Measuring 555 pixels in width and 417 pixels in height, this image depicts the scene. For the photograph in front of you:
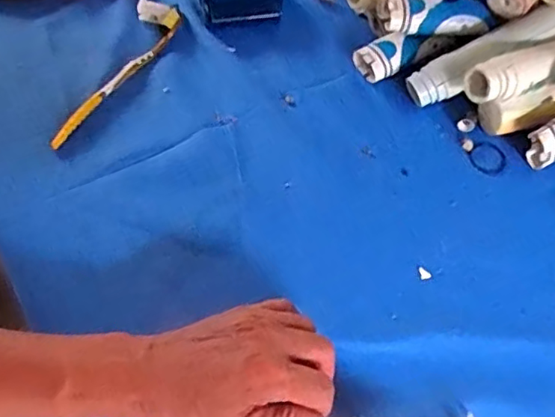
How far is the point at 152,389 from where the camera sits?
0.335 meters

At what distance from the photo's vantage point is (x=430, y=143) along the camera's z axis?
501mm

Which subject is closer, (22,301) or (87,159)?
(22,301)

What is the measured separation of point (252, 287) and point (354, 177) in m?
0.126

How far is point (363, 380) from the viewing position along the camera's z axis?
0.396 m

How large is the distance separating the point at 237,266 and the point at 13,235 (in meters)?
0.178

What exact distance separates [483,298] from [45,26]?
0.455 meters

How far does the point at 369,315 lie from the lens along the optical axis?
42.2 cm

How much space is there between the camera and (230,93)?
506mm

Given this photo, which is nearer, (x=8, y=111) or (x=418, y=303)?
(x=418, y=303)

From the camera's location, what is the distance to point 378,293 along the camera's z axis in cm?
43.2

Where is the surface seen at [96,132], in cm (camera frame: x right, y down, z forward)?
(-15.8, -6.6, 48.0)

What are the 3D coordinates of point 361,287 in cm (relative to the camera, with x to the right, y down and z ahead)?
(6.0, 5.7, 43.3)

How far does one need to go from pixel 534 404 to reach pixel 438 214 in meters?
0.147

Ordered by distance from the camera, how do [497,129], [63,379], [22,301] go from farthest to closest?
[497,129], [22,301], [63,379]

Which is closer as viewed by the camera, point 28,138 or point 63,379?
point 63,379

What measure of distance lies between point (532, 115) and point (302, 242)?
8.43 inches

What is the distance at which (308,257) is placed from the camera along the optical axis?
17.33 inches

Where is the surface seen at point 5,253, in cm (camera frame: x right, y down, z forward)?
(-20.9, 3.5, 41.8)

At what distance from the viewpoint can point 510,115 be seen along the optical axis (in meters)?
0.484

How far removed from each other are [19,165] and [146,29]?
0.181 m

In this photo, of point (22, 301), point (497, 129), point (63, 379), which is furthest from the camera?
point (497, 129)

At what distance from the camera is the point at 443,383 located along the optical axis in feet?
1.307
